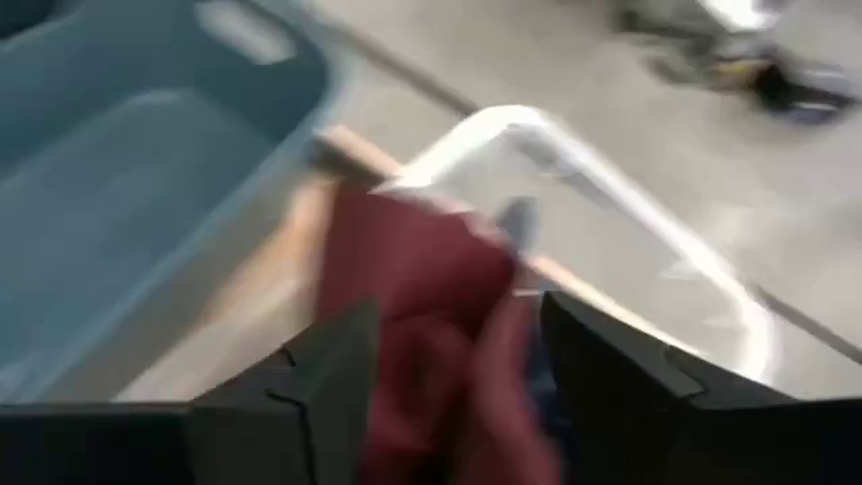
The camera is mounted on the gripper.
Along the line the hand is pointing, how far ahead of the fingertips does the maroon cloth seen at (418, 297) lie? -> 36mm
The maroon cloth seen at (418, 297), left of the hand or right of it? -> left
